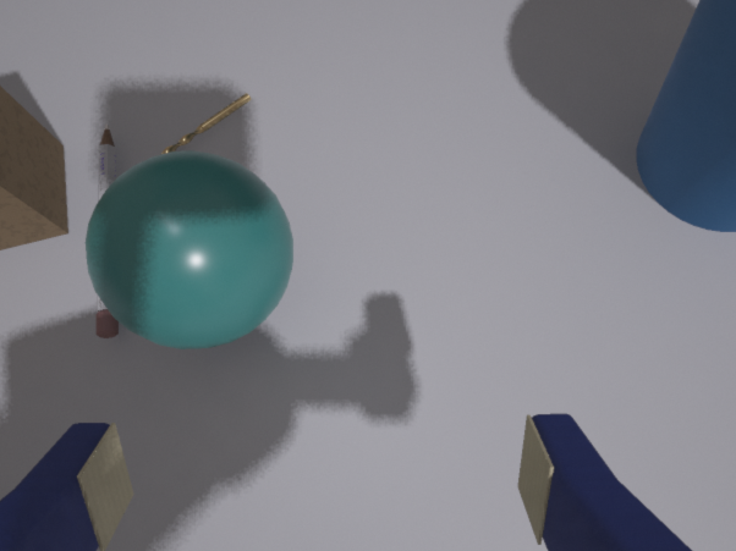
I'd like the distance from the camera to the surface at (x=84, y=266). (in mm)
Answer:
222mm
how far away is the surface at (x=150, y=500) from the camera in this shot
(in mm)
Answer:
189mm
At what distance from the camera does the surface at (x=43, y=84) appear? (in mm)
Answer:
256mm
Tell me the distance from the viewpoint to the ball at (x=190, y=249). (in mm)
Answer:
151mm
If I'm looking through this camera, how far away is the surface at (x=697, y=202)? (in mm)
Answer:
197mm
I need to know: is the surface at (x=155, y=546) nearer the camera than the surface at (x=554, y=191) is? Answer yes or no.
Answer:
yes
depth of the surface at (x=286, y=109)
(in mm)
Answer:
243mm
